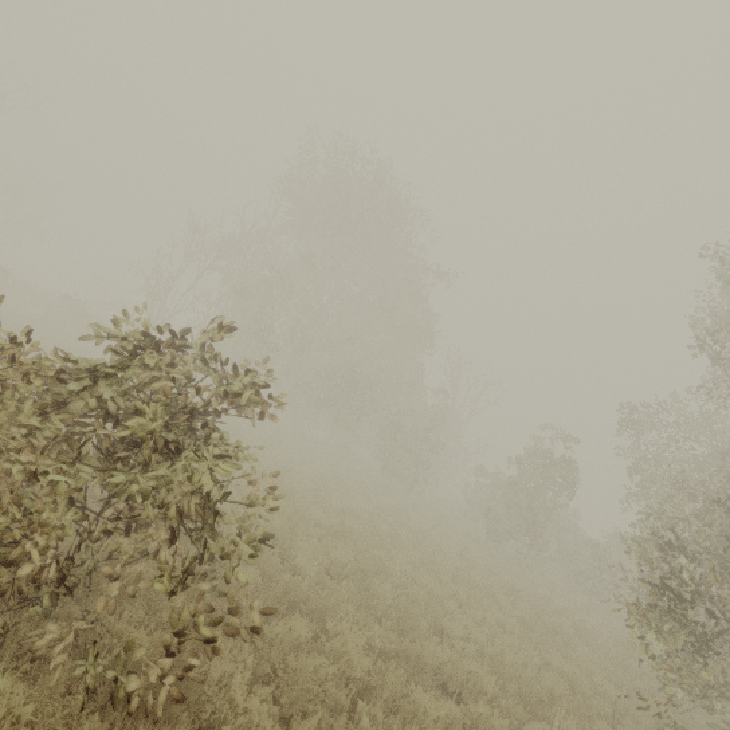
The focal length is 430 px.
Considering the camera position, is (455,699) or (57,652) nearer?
(57,652)

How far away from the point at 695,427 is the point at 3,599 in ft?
69.5

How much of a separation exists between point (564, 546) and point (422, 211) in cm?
2100

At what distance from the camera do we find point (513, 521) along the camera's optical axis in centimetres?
2027

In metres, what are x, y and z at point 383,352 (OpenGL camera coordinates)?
(1.15, 0.90, -27.85)

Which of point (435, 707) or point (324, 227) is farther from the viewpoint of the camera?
point (324, 227)

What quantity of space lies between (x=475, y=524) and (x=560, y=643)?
47.3ft

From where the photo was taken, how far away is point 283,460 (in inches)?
689

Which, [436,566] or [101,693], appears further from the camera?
[436,566]

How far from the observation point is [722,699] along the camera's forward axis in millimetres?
7764

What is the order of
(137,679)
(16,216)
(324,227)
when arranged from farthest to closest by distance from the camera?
(16,216) > (324,227) > (137,679)

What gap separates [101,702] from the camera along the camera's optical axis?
4267mm

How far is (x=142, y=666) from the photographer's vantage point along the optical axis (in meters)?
3.99

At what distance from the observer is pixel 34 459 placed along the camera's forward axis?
3787 mm

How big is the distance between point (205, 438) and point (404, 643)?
4.94 m

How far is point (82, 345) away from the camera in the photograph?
951 inches

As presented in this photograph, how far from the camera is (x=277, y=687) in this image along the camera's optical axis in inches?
225

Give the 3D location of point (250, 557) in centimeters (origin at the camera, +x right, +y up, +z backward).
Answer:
(-117, -194, -445)

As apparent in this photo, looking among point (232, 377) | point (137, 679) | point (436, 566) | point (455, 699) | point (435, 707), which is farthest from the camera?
point (436, 566)

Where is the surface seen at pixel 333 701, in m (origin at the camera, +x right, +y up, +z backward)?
(-0.41, -4.30, -5.77)

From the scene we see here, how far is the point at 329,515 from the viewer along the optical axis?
43.8 feet

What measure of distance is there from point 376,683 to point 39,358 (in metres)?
5.88
